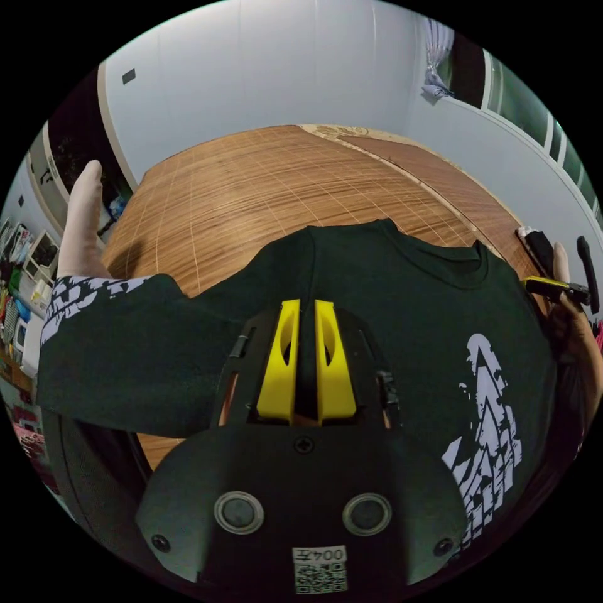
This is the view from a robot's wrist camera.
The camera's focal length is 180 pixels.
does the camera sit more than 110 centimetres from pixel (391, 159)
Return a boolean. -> false
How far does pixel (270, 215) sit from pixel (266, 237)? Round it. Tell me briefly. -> Around 6 centimetres, point to point.
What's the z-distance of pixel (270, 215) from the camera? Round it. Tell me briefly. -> 27 centimetres, roughly.
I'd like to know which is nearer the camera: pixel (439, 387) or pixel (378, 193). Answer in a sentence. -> Pixel (439, 387) is the nearer one.
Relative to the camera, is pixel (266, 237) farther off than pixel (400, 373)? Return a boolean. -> true
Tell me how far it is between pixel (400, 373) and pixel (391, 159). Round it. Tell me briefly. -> Best guess: 70 centimetres.
